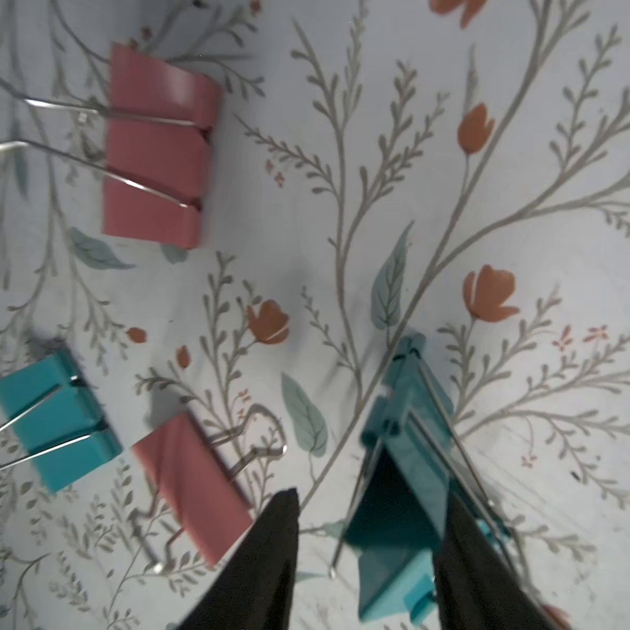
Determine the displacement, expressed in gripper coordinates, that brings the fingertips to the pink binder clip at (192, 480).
6.7 cm left, 2.6 cm down, 2.9 cm forward.

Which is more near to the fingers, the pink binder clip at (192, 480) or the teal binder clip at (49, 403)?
The pink binder clip.

